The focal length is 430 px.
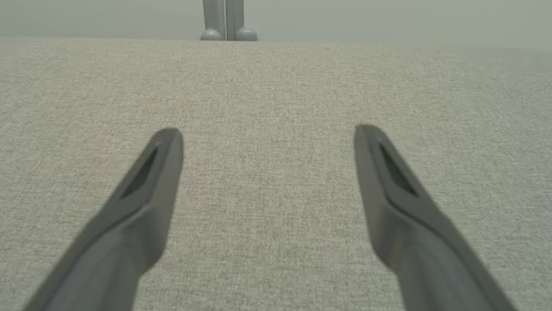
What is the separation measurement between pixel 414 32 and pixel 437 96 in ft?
1.336

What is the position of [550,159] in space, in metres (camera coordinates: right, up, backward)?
(0.185, -0.002, -0.302)

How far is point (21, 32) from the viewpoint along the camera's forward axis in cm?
69.8

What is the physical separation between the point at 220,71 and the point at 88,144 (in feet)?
0.434

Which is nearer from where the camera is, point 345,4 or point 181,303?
point 181,303

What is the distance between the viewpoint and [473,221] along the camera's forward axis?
25.5 centimetres

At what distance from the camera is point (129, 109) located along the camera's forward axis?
320 millimetres

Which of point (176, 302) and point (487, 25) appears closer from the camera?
point (176, 302)

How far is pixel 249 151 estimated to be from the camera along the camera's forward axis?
0.951 feet

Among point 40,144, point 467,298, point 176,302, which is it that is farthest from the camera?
point 40,144

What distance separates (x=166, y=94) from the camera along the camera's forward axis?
34.1cm

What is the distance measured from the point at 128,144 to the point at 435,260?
247 millimetres

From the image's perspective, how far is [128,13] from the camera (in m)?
0.693

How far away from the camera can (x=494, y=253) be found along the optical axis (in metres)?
0.240

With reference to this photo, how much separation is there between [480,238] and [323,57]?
21.6 centimetres

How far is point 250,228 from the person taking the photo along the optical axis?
0.792ft

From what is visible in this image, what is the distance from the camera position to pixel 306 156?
0.946ft

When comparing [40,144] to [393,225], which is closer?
[393,225]

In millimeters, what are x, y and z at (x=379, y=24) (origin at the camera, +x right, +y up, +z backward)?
(171, 218, -711)

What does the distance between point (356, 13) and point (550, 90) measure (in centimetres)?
38.5

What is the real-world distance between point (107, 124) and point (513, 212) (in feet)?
0.877

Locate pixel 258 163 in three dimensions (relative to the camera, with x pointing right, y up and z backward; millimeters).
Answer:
(-12, -5, -281)

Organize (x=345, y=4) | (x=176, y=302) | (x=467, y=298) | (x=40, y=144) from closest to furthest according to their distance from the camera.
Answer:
(x=467, y=298) → (x=176, y=302) → (x=40, y=144) → (x=345, y=4)
